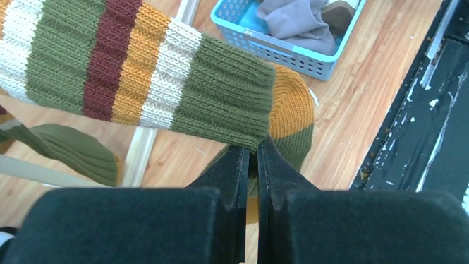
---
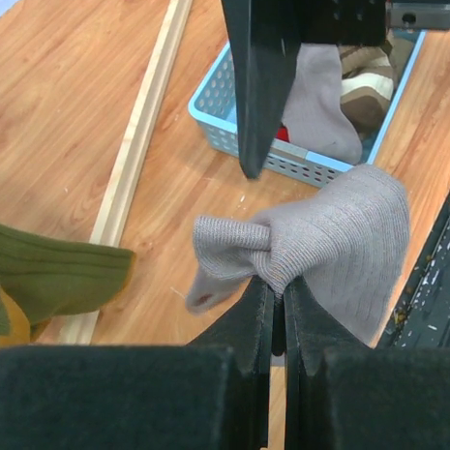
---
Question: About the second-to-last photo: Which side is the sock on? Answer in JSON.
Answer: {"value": "left"}

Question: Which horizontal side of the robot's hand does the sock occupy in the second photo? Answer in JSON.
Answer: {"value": "right"}

